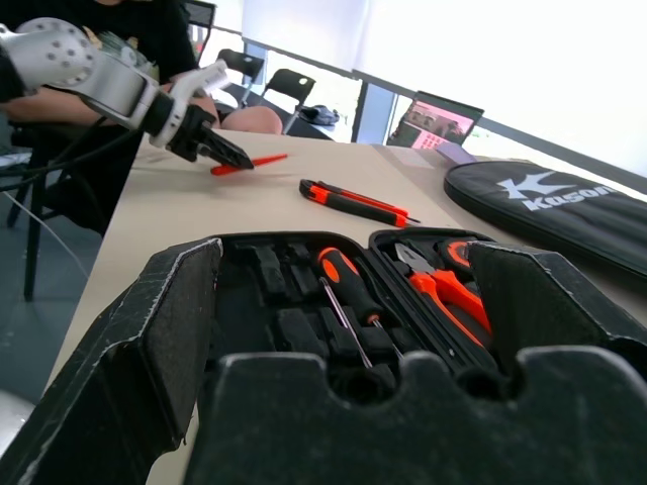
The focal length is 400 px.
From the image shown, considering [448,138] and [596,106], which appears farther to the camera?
[448,138]

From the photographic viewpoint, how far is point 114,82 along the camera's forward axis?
374 mm

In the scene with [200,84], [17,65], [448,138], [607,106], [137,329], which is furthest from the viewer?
[448,138]

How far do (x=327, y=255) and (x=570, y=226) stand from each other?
0.300 meters

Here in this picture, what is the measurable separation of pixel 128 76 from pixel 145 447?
396 mm

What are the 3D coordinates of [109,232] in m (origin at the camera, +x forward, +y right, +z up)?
(0.343, -0.181, 0.003)

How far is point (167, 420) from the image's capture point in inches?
2.57

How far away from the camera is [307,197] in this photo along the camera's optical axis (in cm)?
48.1

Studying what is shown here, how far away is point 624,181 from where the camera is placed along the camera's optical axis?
79.7cm

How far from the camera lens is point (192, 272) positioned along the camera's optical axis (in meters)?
0.080

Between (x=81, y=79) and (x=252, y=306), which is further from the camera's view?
(x=81, y=79)

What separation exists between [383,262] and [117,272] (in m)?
0.206

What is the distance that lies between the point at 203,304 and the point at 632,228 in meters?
0.508

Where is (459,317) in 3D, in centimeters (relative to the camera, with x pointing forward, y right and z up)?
(28.8, 10.1, -5.9)

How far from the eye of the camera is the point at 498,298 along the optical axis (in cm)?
8.8

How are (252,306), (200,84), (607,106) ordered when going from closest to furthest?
1. (252,306)
2. (200,84)
3. (607,106)

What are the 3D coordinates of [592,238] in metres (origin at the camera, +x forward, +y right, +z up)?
(0.423, 0.291, -0.004)

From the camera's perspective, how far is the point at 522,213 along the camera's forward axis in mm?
472

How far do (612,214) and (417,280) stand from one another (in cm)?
31.7

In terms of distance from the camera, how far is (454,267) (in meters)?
0.338

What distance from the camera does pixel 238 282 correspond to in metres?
0.294

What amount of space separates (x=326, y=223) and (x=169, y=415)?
0.373 m

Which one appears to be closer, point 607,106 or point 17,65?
point 17,65
